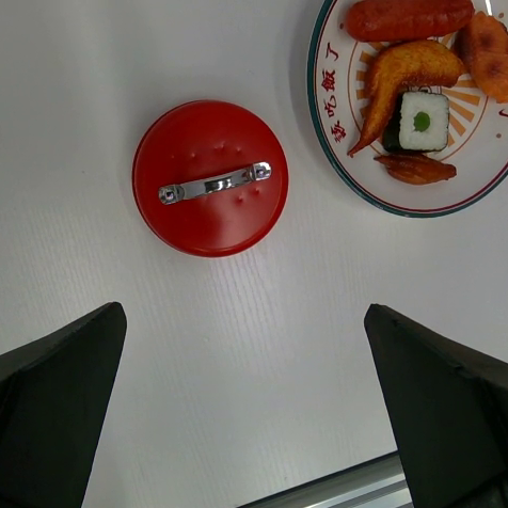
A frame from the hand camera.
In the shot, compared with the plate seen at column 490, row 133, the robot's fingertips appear lower.
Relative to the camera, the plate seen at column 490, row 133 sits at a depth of 33.7 cm.
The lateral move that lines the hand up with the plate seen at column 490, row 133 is 19.4 cm right.
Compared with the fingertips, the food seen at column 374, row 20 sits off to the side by 8.0 cm right.
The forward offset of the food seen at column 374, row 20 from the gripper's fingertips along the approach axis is 21.4 cm.
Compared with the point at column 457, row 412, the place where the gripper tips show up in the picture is higher.
